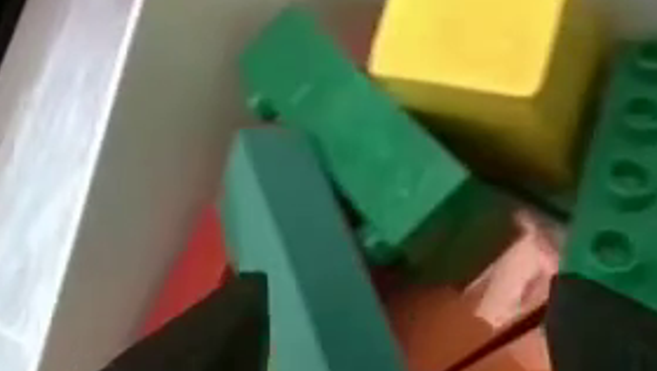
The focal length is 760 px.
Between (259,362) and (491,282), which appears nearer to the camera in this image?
(259,362)

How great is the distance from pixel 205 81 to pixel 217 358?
4.01 inches

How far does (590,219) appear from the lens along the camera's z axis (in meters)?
0.136

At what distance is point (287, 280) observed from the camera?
0.132m

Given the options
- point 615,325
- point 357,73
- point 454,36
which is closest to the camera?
point 615,325

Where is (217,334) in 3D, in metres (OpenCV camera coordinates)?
(-0.012, 0.016, 0.084)

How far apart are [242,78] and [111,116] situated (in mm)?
35

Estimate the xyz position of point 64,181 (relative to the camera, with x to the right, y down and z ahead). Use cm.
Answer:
(-9.2, -0.1, 26.4)

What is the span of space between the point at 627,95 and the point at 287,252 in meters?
0.075

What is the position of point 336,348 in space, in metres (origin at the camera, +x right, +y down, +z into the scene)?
(0.001, 0.026, 0.124)

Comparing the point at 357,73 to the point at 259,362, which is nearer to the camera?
the point at 259,362

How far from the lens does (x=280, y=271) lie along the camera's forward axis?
0.134 metres

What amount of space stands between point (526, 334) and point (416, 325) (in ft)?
0.075

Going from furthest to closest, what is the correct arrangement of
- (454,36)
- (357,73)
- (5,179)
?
(5,179)
(357,73)
(454,36)

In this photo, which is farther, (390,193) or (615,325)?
(390,193)

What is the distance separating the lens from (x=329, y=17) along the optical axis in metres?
0.178

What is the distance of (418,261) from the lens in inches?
5.62

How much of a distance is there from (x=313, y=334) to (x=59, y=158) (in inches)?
6.80

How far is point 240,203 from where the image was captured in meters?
0.148

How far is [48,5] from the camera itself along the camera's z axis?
28.5 centimetres

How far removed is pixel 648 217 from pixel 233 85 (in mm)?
94

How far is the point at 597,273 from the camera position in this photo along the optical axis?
0.418 ft

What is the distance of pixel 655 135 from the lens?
0.466 ft
